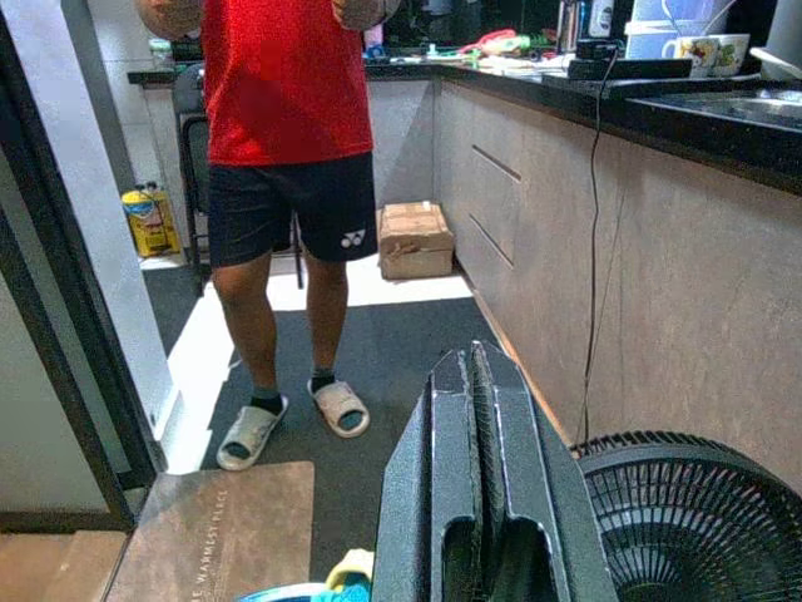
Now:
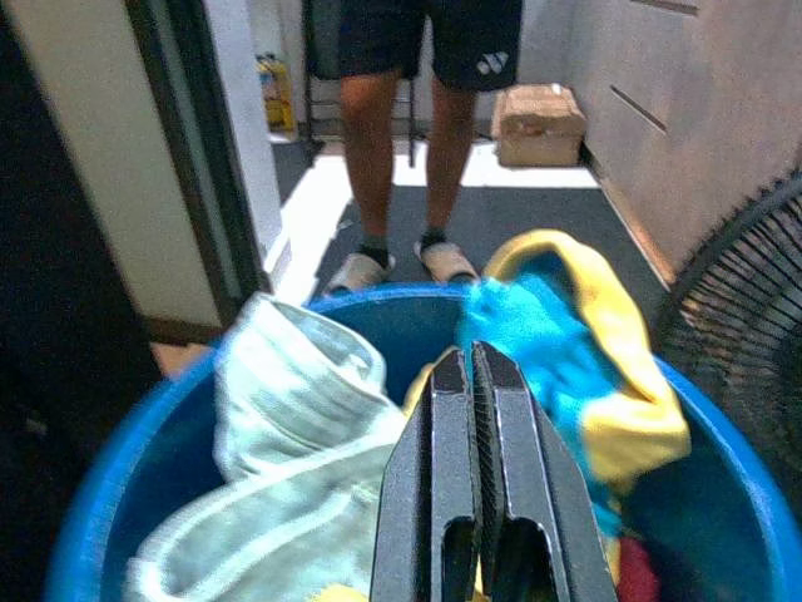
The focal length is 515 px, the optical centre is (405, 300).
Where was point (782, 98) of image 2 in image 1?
[583, 271]
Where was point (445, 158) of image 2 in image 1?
[324, 313]
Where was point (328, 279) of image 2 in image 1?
[223, 434]
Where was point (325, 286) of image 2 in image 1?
[220, 444]
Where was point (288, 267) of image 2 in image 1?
[181, 421]
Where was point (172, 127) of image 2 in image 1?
[45, 344]
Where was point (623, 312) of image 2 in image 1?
out of view
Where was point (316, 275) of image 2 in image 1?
[210, 427]
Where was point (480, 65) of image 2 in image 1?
[342, 241]
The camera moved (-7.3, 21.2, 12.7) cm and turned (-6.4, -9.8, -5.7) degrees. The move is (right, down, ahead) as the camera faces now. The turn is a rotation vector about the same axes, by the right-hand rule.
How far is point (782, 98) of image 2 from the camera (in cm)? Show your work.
Match in image 1: (583, 271)
Lens distortion: small
Without the rotation = (583, 271) rotated by (6.4, 9.8, 5.7) degrees = (697, 232)
Shift in y = 232 - 98 = 134 px
Pixels from centre = 232 - 300 = -68 px
Depth = (focal length * move down - pixels from centre * move ahead) / shift = (515 * 21.2 - (-68) * 12.7) / 134 = (10918 - (-863.6)) / 134 = 11781.6 / 134 = 87.9 cm
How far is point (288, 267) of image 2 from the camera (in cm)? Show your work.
Match in image 1: (181, 421)
Lens distortion: small
Without the rotation = (181, 421) rotated by (6.4, 9.8, 5.7) degrees = (275, 340)
Shift in y = 340 - 267 = 73 px
Pixels from centre = 340 - 300 = 40 px
Depth = (focal length * move down - pixels from centre * move ahead) / shift = (515 * 21.2 - 40 * 12.7) / 73 = (10918 - 508) / 73 = 10410 / 73 = 142.6 cm
